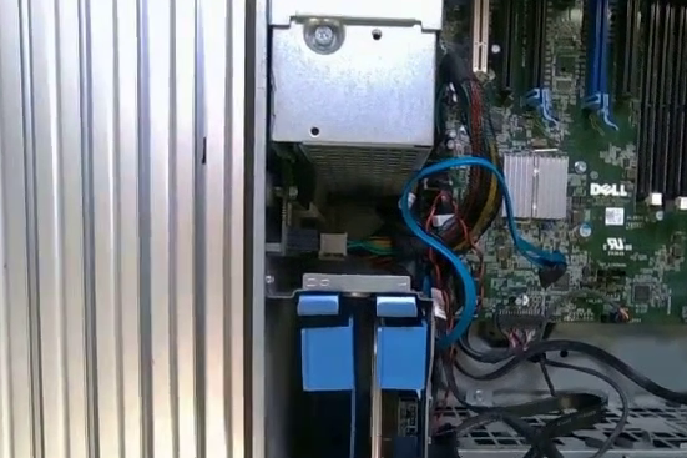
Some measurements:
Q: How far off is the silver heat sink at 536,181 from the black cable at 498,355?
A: 120 millimetres
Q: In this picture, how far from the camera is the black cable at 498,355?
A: 338 millimetres
